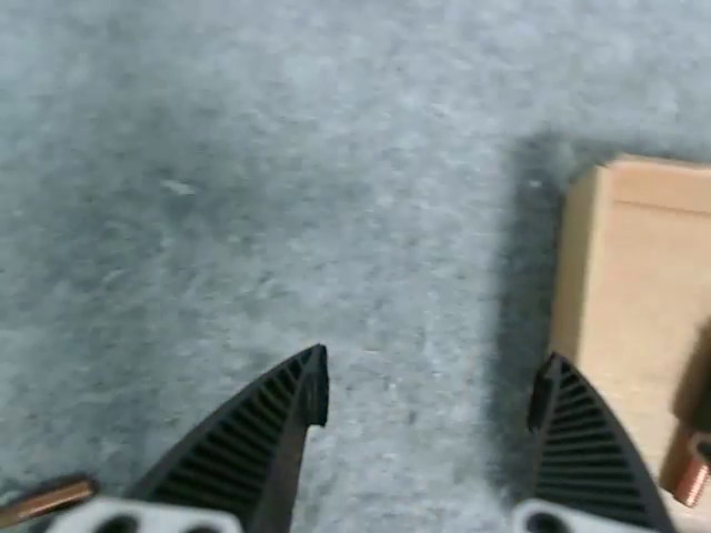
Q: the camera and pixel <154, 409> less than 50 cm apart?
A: Yes.
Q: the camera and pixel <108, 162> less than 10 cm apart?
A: No.
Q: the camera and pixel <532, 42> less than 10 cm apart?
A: No.
